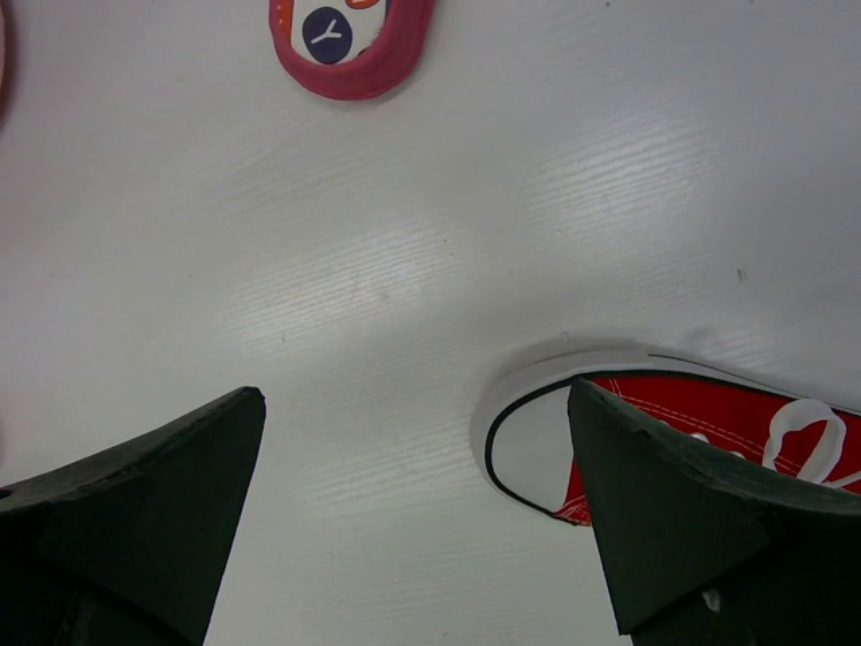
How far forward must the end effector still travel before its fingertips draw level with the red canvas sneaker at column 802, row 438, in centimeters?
1.9 cm
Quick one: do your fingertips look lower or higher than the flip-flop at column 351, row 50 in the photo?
Lower
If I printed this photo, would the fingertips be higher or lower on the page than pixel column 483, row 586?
Higher
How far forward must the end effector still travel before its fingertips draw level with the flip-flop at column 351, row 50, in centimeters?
18.3 cm
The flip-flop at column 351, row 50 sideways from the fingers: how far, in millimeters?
Left by 33 mm
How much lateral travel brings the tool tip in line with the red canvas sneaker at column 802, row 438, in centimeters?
Right by 15.3 cm
